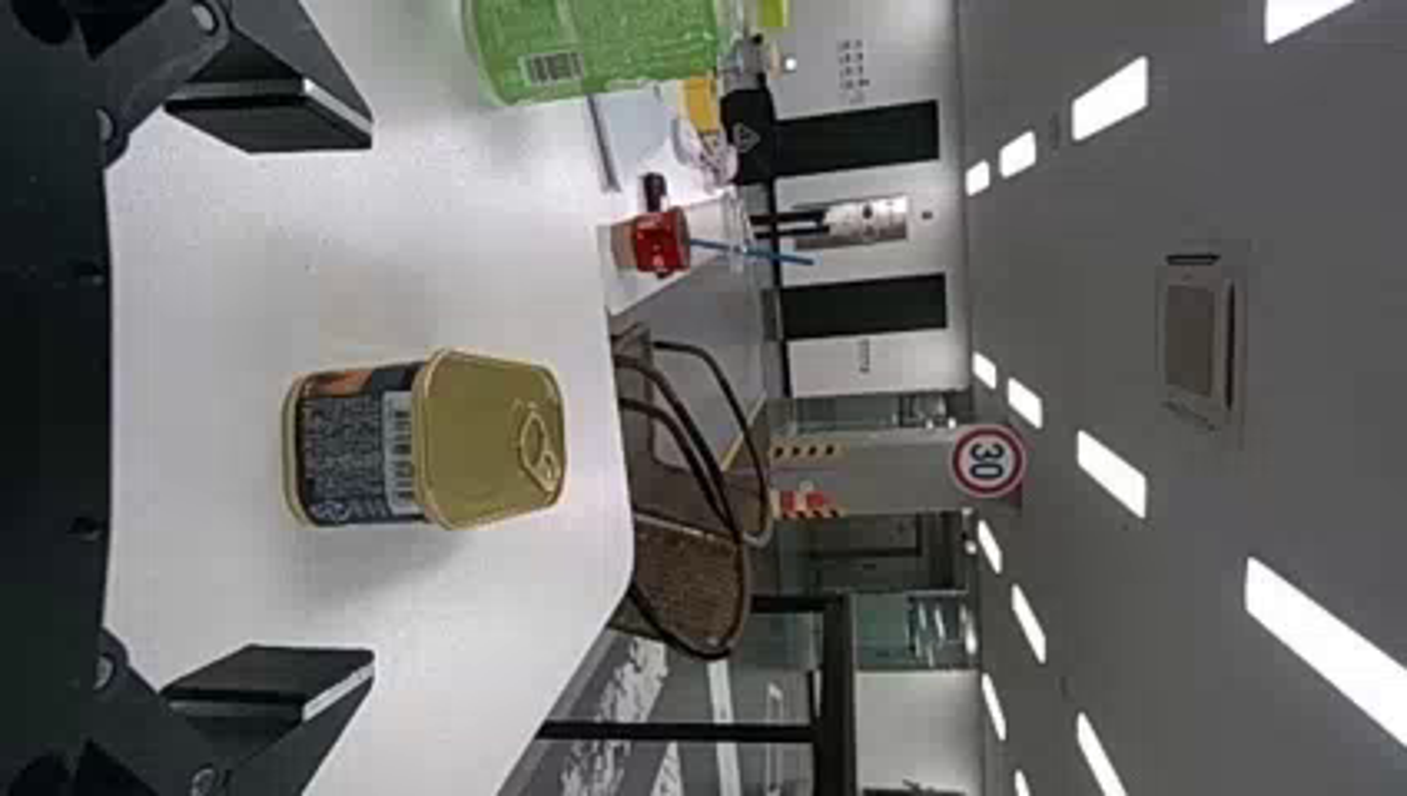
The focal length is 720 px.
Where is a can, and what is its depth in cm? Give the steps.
Pixel: (423, 439)
Edges: (424, 363), (424, 522)
Size in the image = 522 - 363 = 159 px
Actual size ≈ 4.7 cm
Depth = focal length × actual size / size in the image = 720 × 4.7 / 159 = 21.3 cm
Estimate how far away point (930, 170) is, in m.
9.008
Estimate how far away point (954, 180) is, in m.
8.997
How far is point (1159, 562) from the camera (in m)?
4.186
